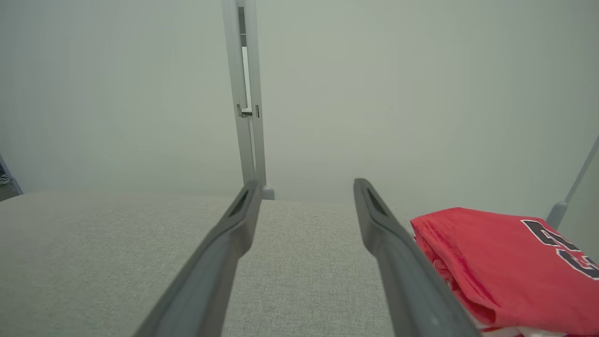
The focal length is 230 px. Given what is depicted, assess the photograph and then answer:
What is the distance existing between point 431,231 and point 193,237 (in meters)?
0.334

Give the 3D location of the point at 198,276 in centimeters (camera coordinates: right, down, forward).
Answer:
(-2.7, 2.9, 6.2)

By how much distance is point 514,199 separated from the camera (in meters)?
0.693

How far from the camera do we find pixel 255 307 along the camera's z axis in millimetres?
243

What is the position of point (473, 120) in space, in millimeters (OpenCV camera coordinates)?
(477, -126, 617)

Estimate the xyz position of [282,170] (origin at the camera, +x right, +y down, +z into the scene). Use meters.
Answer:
(-0.051, 0.011, 0.737)

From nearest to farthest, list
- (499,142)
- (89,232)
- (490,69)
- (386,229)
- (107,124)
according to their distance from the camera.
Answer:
(386,229)
(89,232)
(490,69)
(499,142)
(107,124)

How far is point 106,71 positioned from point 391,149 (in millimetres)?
870

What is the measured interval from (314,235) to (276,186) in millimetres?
426

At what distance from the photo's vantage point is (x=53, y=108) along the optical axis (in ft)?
2.384

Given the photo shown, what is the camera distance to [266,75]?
0.627 metres

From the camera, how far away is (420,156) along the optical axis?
0.671 m

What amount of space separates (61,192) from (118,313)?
1.377 feet

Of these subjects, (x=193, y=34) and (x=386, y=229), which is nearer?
(x=386, y=229)

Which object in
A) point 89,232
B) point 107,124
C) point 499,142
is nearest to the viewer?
point 89,232

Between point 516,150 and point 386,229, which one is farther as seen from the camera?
point 516,150

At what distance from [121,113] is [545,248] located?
998 mm

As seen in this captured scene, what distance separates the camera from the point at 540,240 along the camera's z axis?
0.886ft

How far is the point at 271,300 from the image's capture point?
25.0cm

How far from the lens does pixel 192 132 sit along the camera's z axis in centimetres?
71.4

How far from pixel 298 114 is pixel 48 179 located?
1.000 metres

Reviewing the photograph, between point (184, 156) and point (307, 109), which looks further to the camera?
point (184, 156)

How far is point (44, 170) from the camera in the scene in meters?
0.829
